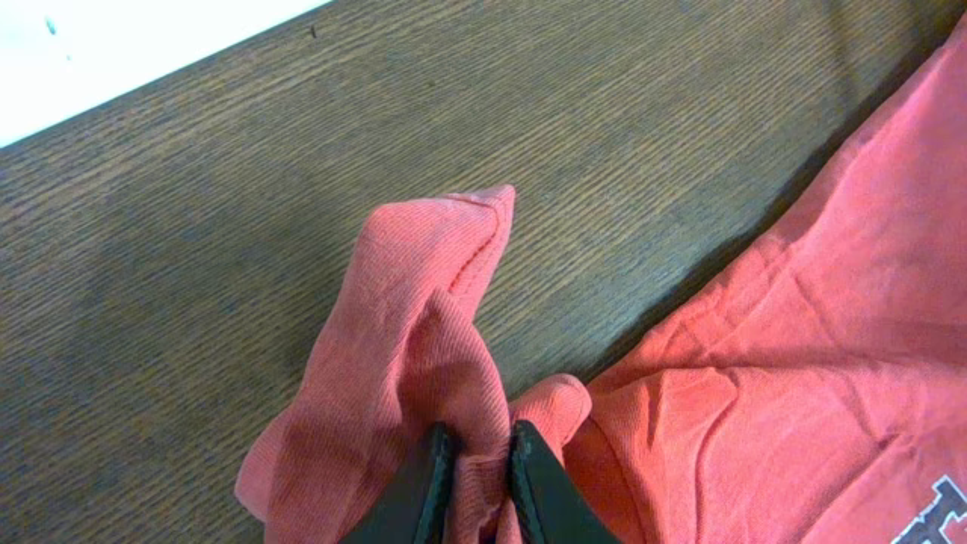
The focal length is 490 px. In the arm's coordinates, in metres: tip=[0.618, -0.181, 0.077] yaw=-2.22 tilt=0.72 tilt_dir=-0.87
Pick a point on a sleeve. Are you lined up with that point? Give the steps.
Sleeve: at (408, 363)
Going straight down, the gripper lands at: (480, 445)
Error right in the image ≈ -0.014 m
Error up in the image ≈ 0.016 m
Image right, in the arm's axes = (cos(yaw), sin(yaw)) = (cos(-2.22), sin(-2.22)) = (-0.605, -0.797)
Image up, in the arm's axes = (-sin(yaw), cos(yaw)) = (0.797, -0.605)
Move = error right × image right + error up × image up = -0.014 × (-0.605, -0.797) + 0.016 × (0.797, -0.605) = (0.021, 0.001) m
Goal = tip + move = (0.618, -0.181) + (0.021, 0.001) = (0.639, -0.180) m
Length of the move = √(0.021² + 0.001²) = 0.021 m
Lined up (within 0.02 m)? 0.021 ≥ 0.02, so no
